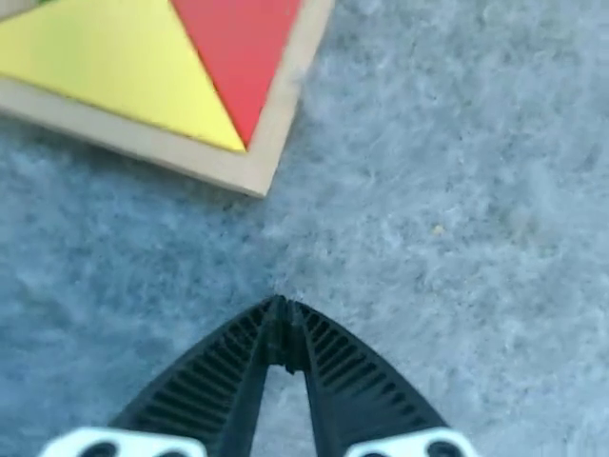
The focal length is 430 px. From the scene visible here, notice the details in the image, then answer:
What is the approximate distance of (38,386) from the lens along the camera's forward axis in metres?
0.125

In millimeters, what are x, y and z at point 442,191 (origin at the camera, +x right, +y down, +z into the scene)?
(43, -13, 145)

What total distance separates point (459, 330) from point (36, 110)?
147 millimetres

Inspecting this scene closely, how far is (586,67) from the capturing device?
158 millimetres

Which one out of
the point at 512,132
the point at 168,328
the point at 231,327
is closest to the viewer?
the point at 231,327

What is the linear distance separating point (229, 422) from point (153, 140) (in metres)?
0.086

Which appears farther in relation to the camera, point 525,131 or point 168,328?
point 525,131

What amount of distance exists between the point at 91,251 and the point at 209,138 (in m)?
0.050

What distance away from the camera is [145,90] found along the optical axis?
13.0cm

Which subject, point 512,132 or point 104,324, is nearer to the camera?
point 104,324

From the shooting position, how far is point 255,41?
13.5 cm

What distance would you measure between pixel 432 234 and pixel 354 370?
0.064m

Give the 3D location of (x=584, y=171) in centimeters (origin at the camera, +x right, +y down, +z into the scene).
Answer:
(9.4, -2.0, 15.1)

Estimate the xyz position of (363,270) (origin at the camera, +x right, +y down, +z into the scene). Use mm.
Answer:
(15, 14, 139)

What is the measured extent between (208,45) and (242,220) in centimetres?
5.5

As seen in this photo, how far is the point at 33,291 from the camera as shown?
12.8 centimetres

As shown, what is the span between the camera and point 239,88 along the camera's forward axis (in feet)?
0.435

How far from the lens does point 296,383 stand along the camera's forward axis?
132mm

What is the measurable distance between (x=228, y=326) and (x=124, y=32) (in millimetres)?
94

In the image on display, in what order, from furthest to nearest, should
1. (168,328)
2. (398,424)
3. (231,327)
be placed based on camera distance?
(168,328)
(231,327)
(398,424)

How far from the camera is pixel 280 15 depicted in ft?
0.450

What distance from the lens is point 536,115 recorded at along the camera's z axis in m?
0.152

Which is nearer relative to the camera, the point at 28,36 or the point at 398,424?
the point at 398,424
